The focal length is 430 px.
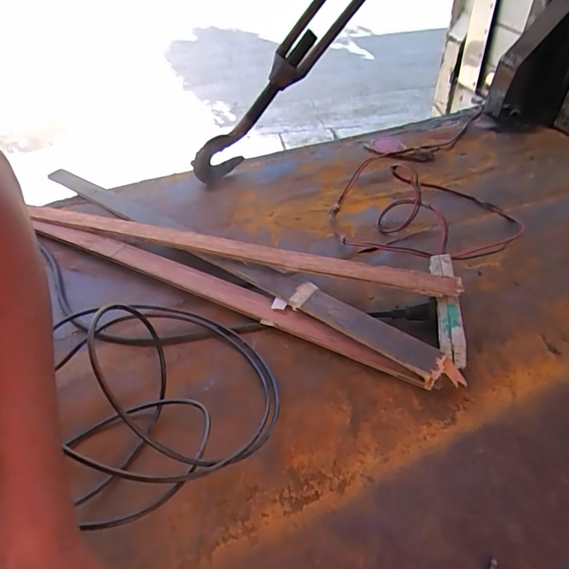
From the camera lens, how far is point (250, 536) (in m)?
0.38

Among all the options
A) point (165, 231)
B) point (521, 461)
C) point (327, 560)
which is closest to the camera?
point (327, 560)

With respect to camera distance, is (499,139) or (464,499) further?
(499,139)

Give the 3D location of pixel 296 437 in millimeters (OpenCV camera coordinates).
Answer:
(12, 153, 432)

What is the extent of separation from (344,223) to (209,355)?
30.1cm

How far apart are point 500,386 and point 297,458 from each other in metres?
0.23

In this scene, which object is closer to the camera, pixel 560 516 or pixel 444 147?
pixel 560 516

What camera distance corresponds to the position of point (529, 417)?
43.3 centimetres

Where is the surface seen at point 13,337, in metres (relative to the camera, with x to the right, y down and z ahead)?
(-0.164, 0.032, 0.262)

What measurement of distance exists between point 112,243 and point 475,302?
498mm

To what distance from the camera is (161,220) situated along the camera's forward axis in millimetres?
666

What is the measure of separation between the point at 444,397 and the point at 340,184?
0.42m

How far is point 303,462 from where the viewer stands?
41.6 centimetres

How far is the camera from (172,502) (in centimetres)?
39.8

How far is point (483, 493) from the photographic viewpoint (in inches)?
15.38

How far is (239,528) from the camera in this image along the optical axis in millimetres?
381

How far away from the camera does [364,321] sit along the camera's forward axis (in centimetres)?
49.0

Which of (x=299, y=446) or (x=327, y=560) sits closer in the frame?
(x=327, y=560)

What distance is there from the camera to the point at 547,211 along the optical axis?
659 millimetres

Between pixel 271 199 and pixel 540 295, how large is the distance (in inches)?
16.37

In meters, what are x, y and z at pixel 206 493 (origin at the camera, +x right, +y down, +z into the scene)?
(-0.072, 0.192, 0.399)

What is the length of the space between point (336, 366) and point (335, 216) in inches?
11.14

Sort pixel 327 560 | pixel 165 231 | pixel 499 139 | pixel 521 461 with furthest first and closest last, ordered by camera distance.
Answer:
pixel 499 139 → pixel 165 231 → pixel 521 461 → pixel 327 560
